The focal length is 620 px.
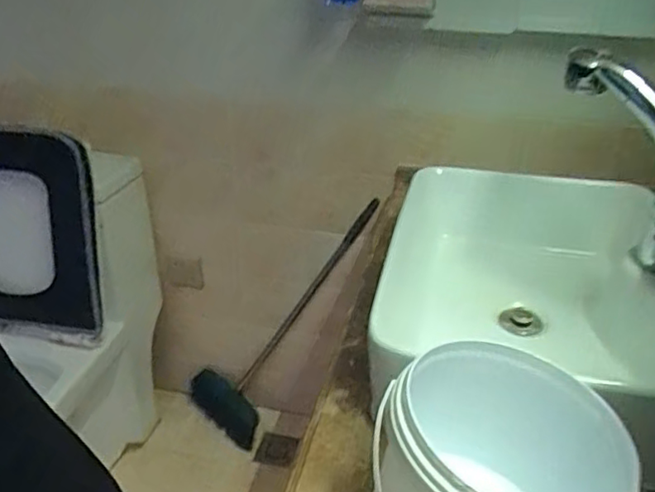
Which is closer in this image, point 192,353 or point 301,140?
point 301,140

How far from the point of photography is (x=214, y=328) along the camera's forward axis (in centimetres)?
157.7

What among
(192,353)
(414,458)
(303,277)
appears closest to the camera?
(414,458)

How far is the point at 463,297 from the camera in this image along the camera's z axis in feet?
3.805

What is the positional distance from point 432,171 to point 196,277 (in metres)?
0.691

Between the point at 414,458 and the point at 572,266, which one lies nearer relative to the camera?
the point at 414,458

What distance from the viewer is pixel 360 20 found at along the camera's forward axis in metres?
1.021

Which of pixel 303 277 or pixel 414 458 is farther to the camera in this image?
pixel 303 277

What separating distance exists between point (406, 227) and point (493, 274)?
177mm

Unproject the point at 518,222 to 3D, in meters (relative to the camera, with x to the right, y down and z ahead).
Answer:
(0.315, -0.039, 1.020)

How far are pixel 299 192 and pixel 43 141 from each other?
0.512 meters

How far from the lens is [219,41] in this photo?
1311 millimetres

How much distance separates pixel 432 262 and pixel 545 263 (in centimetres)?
21.4

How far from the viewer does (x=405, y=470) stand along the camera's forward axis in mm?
503

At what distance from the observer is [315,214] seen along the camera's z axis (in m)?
1.328

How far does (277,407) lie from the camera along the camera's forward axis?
5.347ft

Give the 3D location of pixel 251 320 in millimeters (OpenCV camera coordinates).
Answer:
(-189, 185, 1545)

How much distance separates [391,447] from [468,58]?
31.21 inches

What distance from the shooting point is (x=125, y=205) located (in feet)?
4.593

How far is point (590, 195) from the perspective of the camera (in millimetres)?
960

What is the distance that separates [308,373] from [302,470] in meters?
0.899

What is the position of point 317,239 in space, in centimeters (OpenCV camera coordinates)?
(-2.1, -1.4, 135.0)

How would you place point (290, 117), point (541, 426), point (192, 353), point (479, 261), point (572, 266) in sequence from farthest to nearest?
point (192, 353) > point (290, 117) > point (479, 261) > point (572, 266) > point (541, 426)
